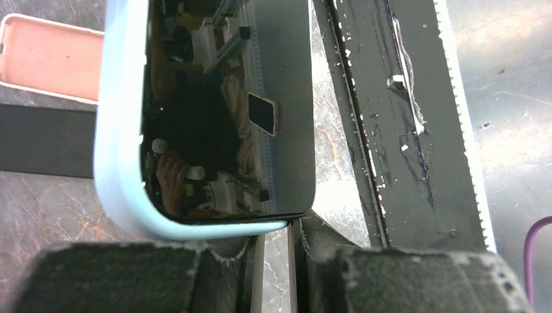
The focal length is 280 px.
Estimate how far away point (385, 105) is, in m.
0.33
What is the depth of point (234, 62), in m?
0.12
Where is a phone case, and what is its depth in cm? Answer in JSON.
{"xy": [51, 50], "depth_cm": 29.9}
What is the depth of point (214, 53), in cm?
12.1
